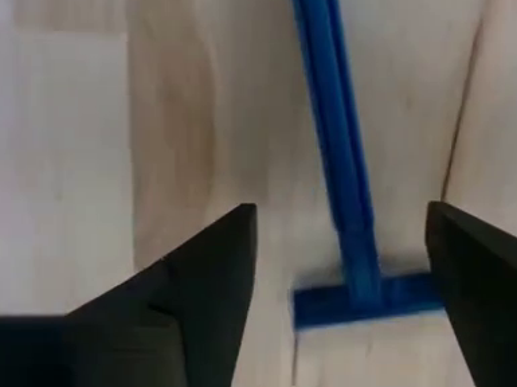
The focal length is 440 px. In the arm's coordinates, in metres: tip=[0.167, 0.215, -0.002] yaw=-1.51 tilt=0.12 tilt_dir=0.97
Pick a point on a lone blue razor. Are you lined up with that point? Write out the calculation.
Lone blue razor: pixel (332, 143)
Where the gripper would land: (352, 229)
Offset right in the picture: about -0.006 m
Offset up in the picture: about 0.023 m
Picture right, in the arm's axes = (cos(yaw), sin(yaw)) = (cos(-1.51), sin(-1.51)) = (0.061, -0.998)
Picture up, in the arm's axes = (-sin(yaw), cos(yaw)) = (0.998, 0.061)
Move = offset right * picture right + offset up * picture up = -0.006 * (0.061, -0.998) + 0.023 * (0.998, 0.061) = (0.023, 0.007) m
Goal = tip + move = (0.167, 0.215) + (0.023, 0.007) = (0.190, 0.222) m
Distance to move = sqrt(0.023^2 + 0.007^2) = 0.024 m
Lined up (within 0.02 m)? 0.024 >= 0.02, so no
